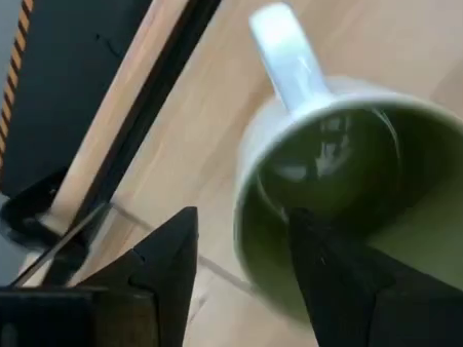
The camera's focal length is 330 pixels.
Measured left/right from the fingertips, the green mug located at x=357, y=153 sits 6.8 cm to the right.
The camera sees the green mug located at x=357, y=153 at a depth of 18.6 cm.
